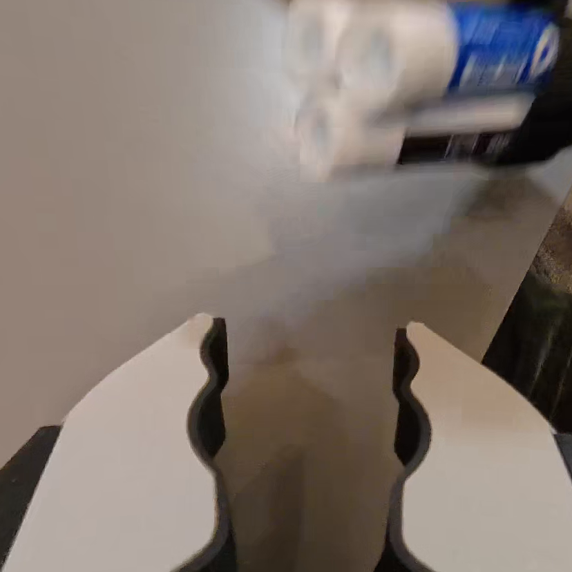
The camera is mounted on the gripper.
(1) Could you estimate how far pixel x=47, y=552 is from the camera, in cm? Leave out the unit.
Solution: 6.9
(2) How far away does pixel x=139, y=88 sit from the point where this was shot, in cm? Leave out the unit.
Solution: 19.9
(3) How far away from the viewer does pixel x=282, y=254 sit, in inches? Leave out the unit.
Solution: 7.6
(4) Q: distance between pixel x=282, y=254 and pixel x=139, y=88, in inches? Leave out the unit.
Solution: 2.8
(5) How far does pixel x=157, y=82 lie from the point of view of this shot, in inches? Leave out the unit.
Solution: 8.0
